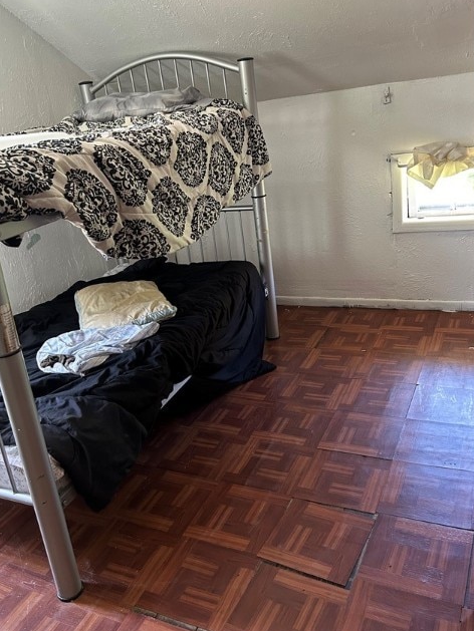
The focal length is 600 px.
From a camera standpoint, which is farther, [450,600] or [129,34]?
[129,34]

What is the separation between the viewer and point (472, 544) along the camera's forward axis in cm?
169

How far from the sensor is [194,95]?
2724 millimetres

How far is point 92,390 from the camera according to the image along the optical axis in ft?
6.25

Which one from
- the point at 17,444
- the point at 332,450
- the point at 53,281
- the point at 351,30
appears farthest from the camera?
the point at 53,281

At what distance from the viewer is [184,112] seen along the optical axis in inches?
99.2

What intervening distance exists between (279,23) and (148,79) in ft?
2.70

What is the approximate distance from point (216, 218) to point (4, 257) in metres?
1.09

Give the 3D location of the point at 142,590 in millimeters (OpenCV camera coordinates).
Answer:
(-262, 759, 1662)

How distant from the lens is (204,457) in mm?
2208

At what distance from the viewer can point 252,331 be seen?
2773mm

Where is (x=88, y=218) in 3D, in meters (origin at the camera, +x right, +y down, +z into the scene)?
(-0.42, -0.27, 1.68)

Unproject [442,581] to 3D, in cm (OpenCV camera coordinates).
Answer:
(53, 69, 158)

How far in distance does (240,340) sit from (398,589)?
1305 mm

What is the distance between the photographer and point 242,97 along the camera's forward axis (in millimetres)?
2830

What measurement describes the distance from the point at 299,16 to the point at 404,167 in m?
0.98

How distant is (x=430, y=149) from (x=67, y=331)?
195 cm

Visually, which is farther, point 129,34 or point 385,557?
point 129,34

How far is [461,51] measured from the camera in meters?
2.69

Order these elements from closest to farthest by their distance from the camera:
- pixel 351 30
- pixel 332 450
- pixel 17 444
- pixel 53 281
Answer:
pixel 17 444 → pixel 332 450 → pixel 351 30 → pixel 53 281

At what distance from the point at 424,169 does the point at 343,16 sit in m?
0.87

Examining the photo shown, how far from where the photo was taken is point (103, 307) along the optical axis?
2.52m

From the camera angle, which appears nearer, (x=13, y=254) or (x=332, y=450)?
(x=332, y=450)
